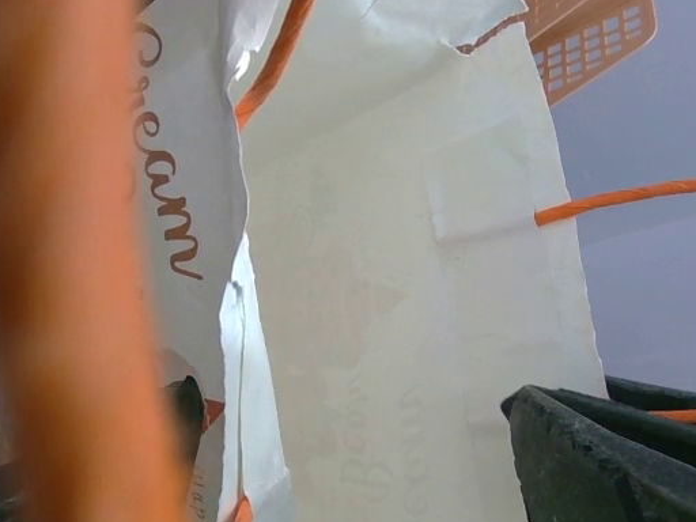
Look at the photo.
Please estimate the fingertips' distance from the paper bag at column 424, row 294.

9.6 cm

